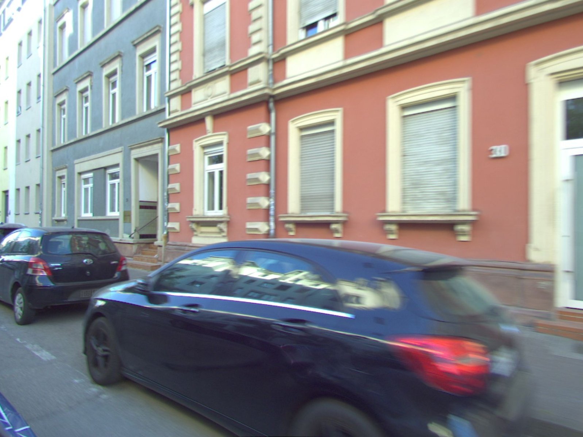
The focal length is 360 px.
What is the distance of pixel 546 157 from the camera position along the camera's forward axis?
4954 millimetres

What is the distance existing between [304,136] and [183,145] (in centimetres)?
387

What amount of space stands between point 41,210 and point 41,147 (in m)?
2.98

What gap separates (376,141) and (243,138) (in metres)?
3.27

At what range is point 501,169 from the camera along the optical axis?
17.3 feet

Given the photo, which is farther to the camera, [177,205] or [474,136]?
[177,205]

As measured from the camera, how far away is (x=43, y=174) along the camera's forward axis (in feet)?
56.7

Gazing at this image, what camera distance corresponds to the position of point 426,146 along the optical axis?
610 centimetres

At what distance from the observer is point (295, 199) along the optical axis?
7.69m

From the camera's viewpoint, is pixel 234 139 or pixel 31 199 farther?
pixel 31 199

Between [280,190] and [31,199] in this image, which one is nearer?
[280,190]

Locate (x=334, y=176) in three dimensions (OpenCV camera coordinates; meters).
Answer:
(0.85, -0.81, 7.22)

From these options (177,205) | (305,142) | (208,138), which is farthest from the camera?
(177,205)

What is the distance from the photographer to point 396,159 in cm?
630

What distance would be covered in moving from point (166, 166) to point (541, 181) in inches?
355

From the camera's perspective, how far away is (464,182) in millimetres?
5626

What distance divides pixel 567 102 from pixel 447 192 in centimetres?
188

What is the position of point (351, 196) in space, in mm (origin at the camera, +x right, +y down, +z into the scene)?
(1114, -395, 6825)

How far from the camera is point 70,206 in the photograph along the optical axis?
15541 mm

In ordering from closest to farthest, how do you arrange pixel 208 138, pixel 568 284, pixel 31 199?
pixel 568 284 < pixel 208 138 < pixel 31 199

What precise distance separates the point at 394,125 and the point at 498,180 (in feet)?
6.20

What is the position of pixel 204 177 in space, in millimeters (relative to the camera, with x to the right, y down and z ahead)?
(-2299, -1071, 9582)

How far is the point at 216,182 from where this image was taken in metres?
9.27
